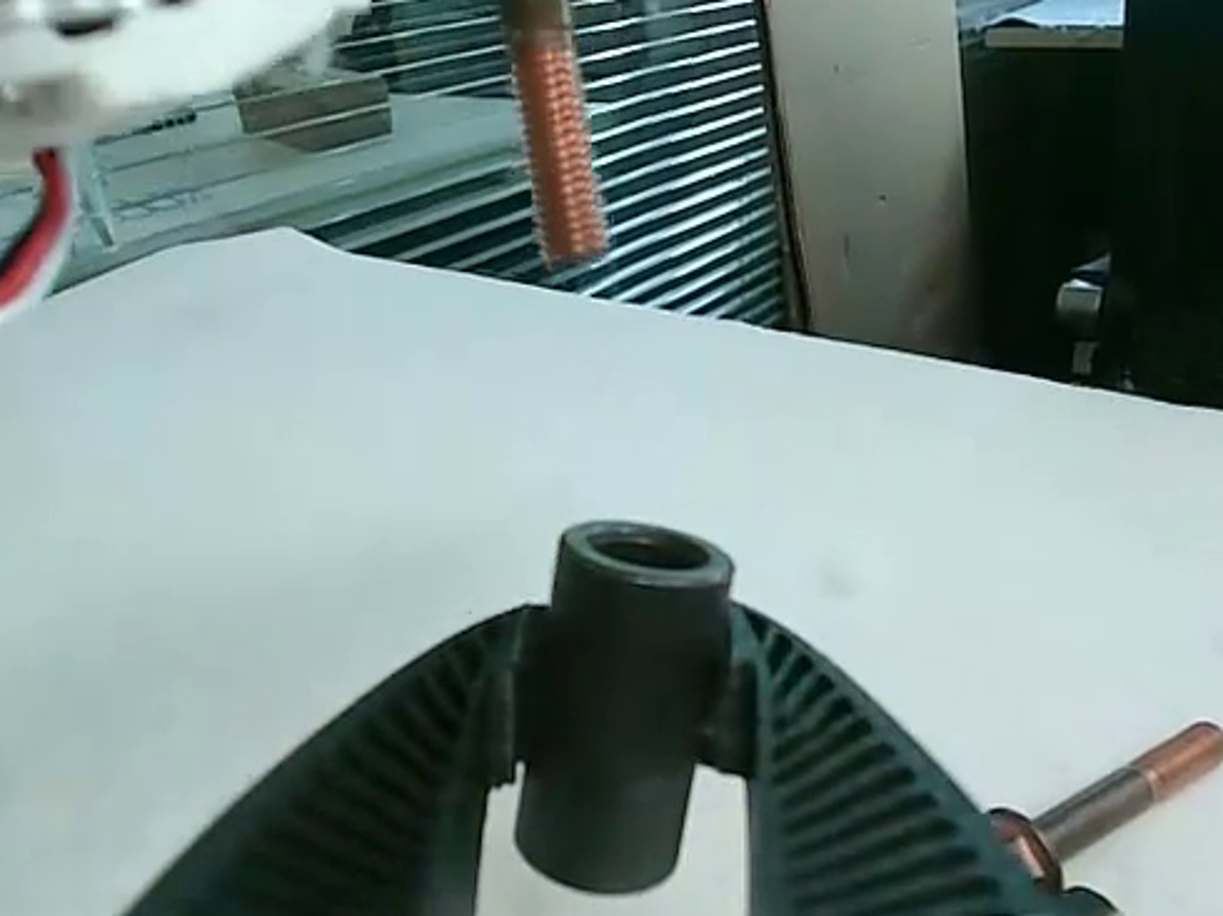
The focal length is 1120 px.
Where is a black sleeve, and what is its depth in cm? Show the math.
Pixel: (620, 792)
Opposite edges: (565, 886), (666, 530)
Size in the image = sqrt((666 - 565)^2 + (886 - 530)^2) = 370 px
Real size: about 4.0 cm
Distance from the camera = focal length * real size / size in the image = 1120 * 4.0 / 370 = 12.1 cm
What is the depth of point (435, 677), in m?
0.112
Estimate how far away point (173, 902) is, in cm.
8.1
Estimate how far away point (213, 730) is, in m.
0.298
